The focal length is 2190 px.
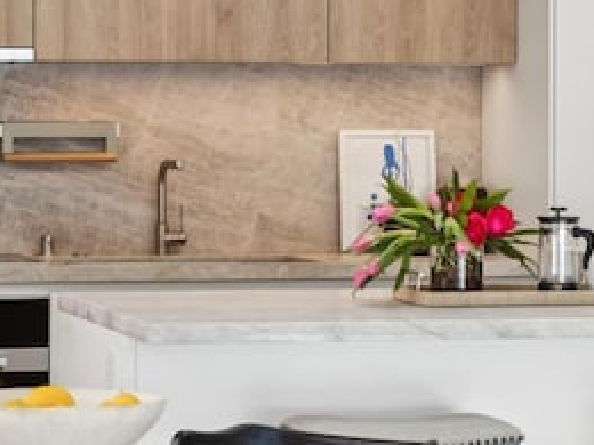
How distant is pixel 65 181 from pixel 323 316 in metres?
2.53

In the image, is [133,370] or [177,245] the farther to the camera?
[177,245]

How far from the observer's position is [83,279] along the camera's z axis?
618 centimetres

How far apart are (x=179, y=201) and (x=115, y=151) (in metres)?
0.30

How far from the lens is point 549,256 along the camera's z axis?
195 inches

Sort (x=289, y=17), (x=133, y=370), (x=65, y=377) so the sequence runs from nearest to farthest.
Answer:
1. (x=133, y=370)
2. (x=65, y=377)
3. (x=289, y=17)

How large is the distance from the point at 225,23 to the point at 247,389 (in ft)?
7.21

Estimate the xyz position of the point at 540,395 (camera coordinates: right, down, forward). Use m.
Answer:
(0.53, 0.38, 4.77)

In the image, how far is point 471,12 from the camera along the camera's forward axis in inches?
266

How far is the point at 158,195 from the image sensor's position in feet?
22.8

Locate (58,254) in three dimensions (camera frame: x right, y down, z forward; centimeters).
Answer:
(-75, 10, 690)

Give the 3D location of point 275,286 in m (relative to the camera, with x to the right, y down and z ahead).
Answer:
(-0.06, 0.18, 6.31)

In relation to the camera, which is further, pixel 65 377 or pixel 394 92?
pixel 394 92

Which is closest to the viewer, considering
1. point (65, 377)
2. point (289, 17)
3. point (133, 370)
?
point (133, 370)

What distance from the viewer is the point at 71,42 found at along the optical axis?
651cm

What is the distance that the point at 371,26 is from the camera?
6.69m

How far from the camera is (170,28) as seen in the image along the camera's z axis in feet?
21.5

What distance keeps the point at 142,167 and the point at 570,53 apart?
4.62 feet

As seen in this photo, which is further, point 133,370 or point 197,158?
point 197,158

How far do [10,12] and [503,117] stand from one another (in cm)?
161

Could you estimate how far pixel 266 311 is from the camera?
4.64 meters

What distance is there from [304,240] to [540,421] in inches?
94.5

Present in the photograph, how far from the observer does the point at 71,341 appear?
533 centimetres
